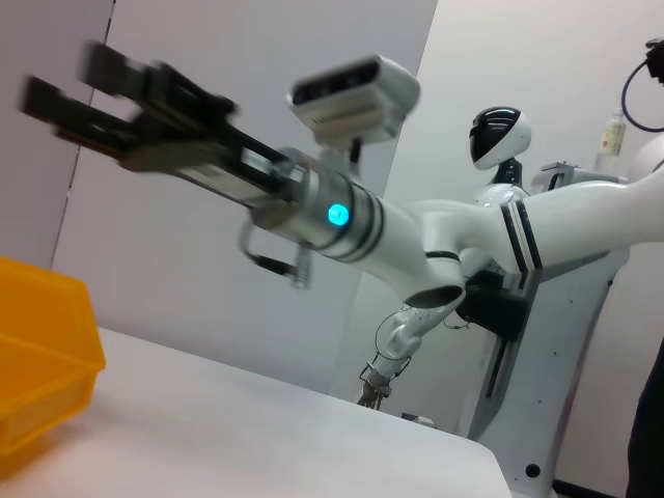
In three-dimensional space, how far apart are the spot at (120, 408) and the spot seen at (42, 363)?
106 millimetres
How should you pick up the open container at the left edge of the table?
Grip one of its side walls firmly and keep it level so that anything inside doesn't spill.
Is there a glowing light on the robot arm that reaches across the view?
Yes, there is a glowing light near the arm's wrist.
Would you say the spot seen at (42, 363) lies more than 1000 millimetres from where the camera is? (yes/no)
no
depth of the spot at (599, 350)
2781 millimetres
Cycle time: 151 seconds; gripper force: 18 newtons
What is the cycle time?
151 seconds
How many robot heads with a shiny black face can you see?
There is one robot head with a shiny black face.
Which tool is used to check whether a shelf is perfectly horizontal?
A spirit level
